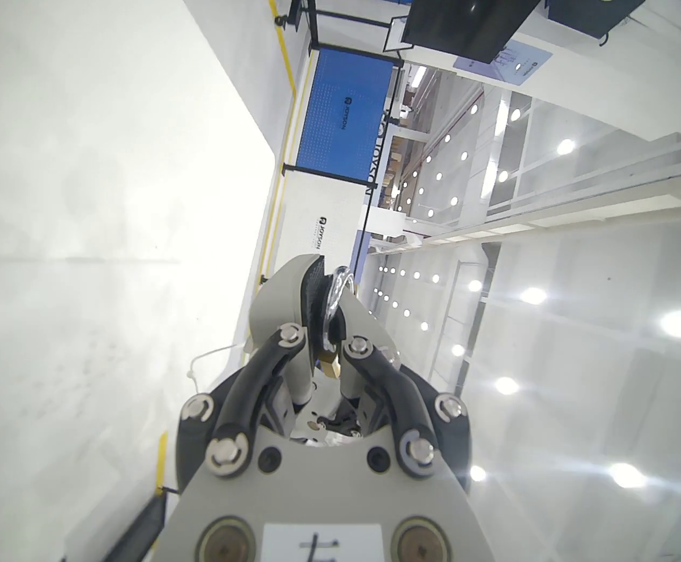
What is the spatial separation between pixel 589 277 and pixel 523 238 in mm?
2390

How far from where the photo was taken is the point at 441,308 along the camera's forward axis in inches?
410.94

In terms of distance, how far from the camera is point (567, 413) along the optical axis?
6122 mm

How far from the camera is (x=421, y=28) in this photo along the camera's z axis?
1923 millimetres

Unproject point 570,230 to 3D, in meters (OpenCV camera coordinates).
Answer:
(6.025, -1.320, 6.631)

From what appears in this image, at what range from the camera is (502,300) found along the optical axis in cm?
872.6

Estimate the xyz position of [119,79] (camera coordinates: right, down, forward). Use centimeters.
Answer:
(-18.6, -16.9, 19.2)

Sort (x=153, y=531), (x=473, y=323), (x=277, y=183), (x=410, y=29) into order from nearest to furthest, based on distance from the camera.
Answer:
(x=153, y=531) → (x=410, y=29) → (x=277, y=183) → (x=473, y=323)

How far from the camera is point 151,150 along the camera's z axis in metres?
0.25

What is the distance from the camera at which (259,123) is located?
82.62 inches

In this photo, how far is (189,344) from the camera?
1.464 ft

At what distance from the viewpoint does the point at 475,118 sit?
29.303ft

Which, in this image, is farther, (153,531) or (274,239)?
(274,239)

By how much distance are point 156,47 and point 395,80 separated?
11.783 feet

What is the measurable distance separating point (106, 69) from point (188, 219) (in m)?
0.19

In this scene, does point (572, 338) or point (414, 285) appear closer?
point (572, 338)

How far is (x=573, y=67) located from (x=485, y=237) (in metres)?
7.75

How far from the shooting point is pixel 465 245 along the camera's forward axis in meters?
9.79

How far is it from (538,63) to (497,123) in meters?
7.09

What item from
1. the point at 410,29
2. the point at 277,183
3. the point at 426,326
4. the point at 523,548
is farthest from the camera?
the point at 426,326

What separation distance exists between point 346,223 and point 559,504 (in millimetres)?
8234

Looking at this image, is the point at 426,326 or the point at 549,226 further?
the point at 426,326

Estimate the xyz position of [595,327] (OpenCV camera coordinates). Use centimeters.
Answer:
(611.3, 110.7, 597.8)
